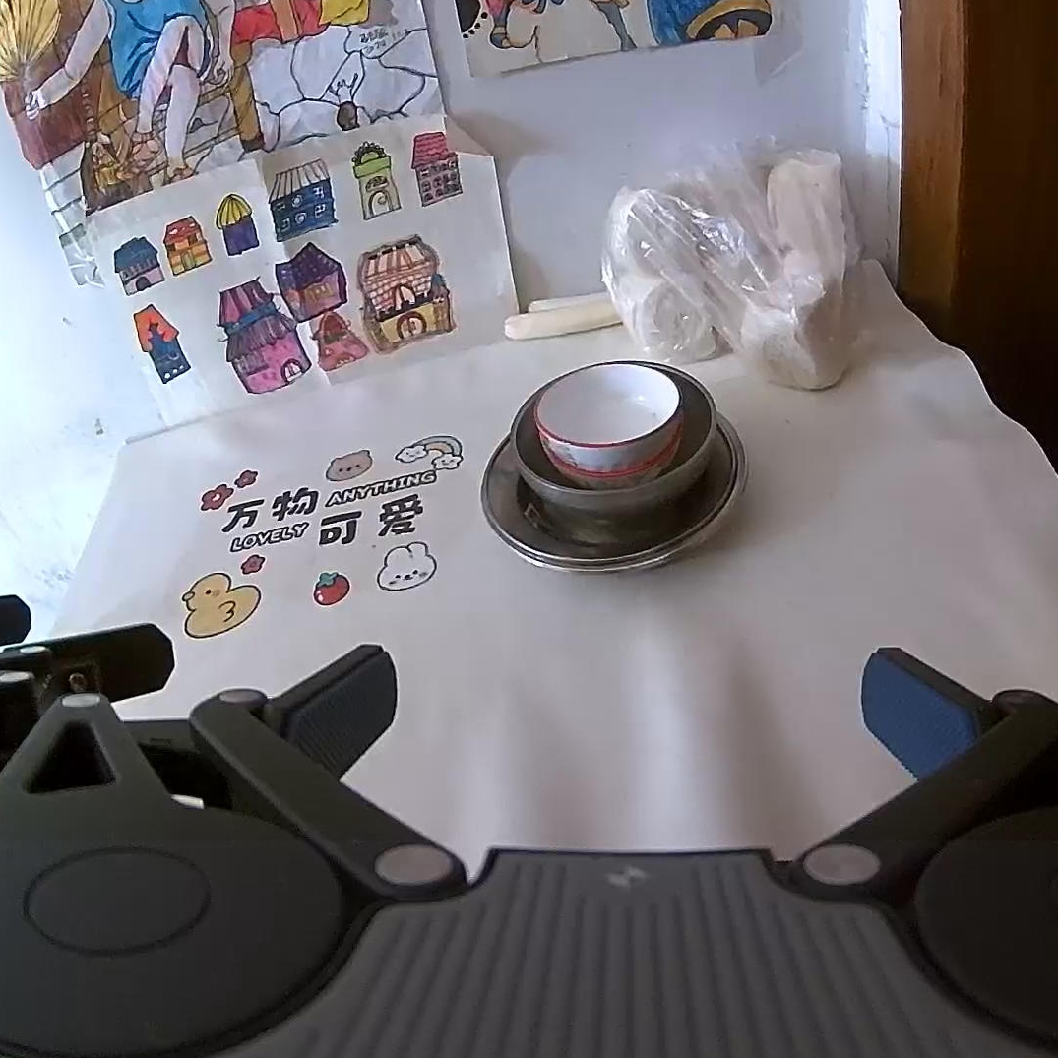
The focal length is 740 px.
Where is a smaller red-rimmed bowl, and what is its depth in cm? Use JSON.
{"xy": [606, 421], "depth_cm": 44.6}
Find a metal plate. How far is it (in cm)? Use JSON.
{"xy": [513, 510], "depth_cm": 45.9}
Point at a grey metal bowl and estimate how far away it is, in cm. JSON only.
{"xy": [628, 506], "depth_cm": 41.9}
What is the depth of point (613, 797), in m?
0.337
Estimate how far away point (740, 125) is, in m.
0.593
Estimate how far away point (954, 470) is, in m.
0.468
